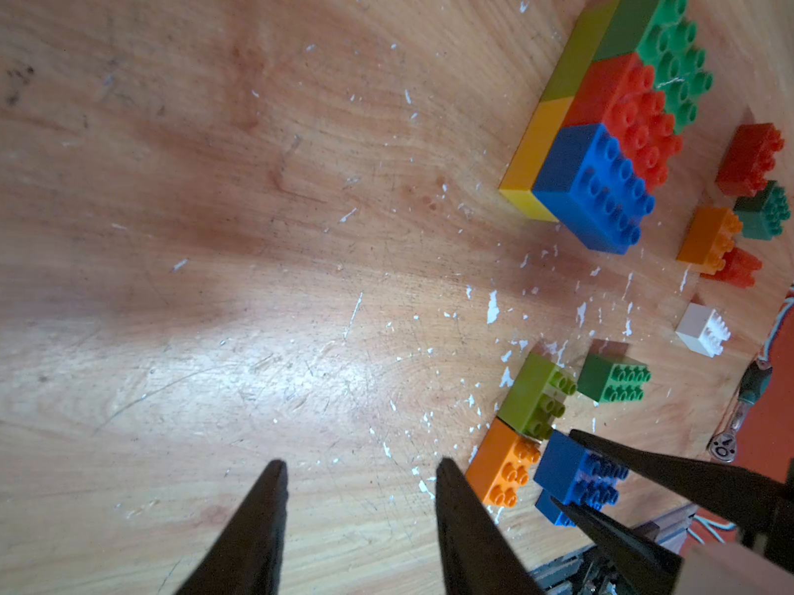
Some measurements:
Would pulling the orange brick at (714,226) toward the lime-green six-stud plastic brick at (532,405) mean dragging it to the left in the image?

Yes

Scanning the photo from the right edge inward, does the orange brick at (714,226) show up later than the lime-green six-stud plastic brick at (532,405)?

No

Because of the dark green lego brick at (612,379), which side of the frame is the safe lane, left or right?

Left

